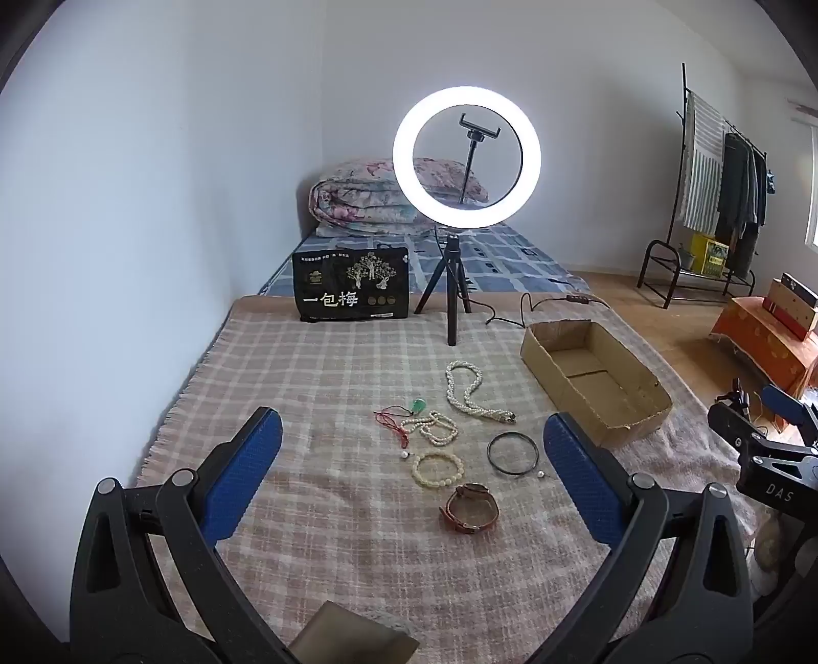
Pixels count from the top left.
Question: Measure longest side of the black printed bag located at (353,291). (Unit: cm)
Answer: 23.3 cm.

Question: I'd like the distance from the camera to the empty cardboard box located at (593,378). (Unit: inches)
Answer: 19.0 in.

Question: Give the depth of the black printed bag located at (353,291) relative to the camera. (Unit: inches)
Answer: 24.4 in.

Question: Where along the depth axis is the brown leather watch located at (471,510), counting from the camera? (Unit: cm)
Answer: 29.8 cm.

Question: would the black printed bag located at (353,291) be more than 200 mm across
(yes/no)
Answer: No.

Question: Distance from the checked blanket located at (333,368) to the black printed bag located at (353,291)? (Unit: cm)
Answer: 17.9 cm.

